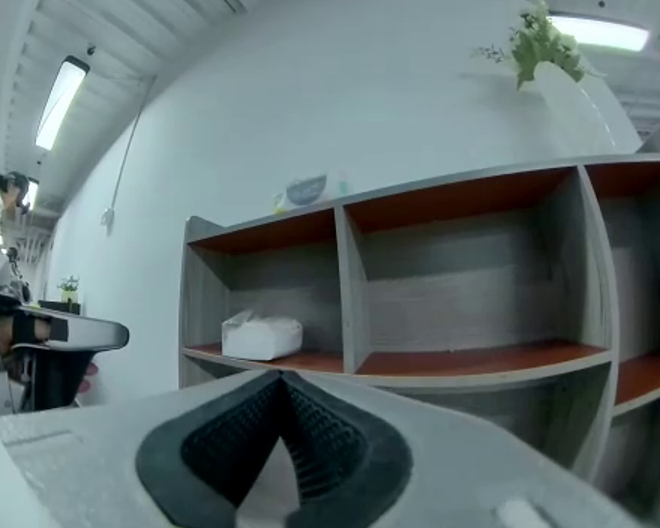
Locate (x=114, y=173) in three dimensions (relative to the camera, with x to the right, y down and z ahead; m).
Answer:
(-1.362, -0.605, 1.005)

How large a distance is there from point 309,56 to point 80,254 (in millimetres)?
1931

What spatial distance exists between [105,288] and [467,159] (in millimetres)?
1433

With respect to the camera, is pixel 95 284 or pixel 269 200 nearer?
pixel 269 200

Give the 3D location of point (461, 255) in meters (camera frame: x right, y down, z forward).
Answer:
(0.207, -0.013, 0.342)

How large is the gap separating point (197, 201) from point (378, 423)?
70.5cm

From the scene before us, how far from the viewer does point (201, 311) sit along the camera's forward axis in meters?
0.394

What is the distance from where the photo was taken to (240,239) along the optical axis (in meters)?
0.383

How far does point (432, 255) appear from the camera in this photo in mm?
357

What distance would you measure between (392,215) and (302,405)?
29.0cm

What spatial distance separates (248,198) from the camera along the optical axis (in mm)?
512

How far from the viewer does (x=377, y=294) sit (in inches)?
14.85

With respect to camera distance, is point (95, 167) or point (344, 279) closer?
point (344, 279)

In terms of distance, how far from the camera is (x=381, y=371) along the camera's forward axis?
24.7cm

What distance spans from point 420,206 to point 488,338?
0.724 feet

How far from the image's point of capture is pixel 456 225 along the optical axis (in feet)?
1.149

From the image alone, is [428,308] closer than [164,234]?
Yes

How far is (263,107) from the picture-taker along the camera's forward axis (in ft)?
1.835

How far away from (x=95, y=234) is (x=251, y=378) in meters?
1.691

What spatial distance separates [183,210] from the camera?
1.996 feet

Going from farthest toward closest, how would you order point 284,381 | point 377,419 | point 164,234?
point 164,234, point 284,381, point 377,419

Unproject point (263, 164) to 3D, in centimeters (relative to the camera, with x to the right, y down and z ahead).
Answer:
(-15.9, -24.9, 51.6)

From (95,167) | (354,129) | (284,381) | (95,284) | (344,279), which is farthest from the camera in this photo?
(95,167)
